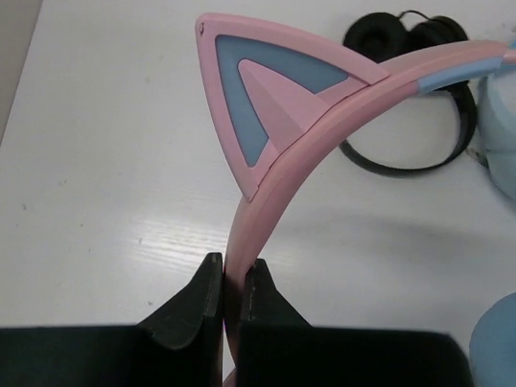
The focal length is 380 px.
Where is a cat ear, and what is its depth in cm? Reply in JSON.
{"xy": [273, 77], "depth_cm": 10.2}
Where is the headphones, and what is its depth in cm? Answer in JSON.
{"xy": [380, 36], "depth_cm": 39.0}
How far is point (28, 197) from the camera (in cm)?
42.3
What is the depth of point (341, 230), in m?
0.41
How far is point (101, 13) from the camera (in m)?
0.46
